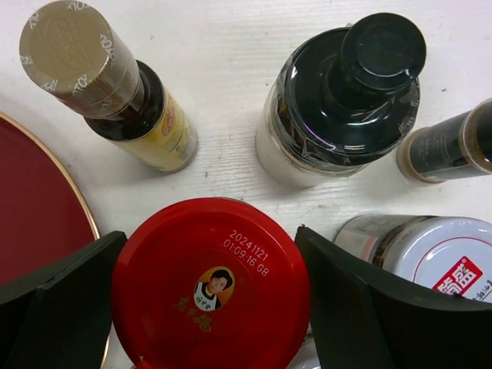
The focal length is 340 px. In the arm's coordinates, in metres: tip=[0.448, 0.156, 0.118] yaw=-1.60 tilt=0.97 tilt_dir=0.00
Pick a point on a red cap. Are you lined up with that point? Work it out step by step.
Red cap: pixel (212, 292)
Going straight down, the gripper lands at: (210, 237)
Error right in the image ≈ 0.004 m
Error up in the image ≈ -0.016 m
Image right, in the arm's axes = (cos(yaw), sin(yaw)) = (cos(-1.60), sin(-1.60)) = (-0.029, -1.000)
Image up, in the arm's axes = (-sin(yaw), cos(yaw)) = (1.000, -0.029)
Move = error right × image right + error up × image up = 0.004 × (-0.029, -1.000) + (-0.016) × (1.000, -0.029) = (-0.016, -0.004) m
Target = tip + move = (0.448, 0.156) + (-0.016, -0.004) = (0.432, 0.152) m
Distance to move = √((-0.016)² + (-0.004)²) = 0.016 m
Lined up (within 0.02 m)? 0.016 < 0.02, so yes
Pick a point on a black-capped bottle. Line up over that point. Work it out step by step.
Black-capped bottle: pixel (342, 104)
Going straight down, the gripper lands at: (210, 237)
Error right in the image ≈ 0.051 m
Error up in the image ≈ 0.047 m
Image right, in the arm's axes = (cos(yaw), sin(yaw)) = (cos(-1.60), sin(-1.60)) = (-0.029, -1.000)
Image up, in the arm's axes = (-sin(yaw), cos(yaw)) = (1.000, -0.029)
Move = error right × image right + error up × image up = 0.051 × (-0.029, -1.000) + 0.047 × (1.000, -0.029) = (0.046, -0.052) m
Target = tip + move = (0.448, 0.156) + (0.046, -0.052) = (0.494, 0.104) m
Distance to move = √(0.046² + (-0.052)²) = 0.069 m
Lined up before the move (within 0.02 m)? 0.069 ≥ 0.02, so no
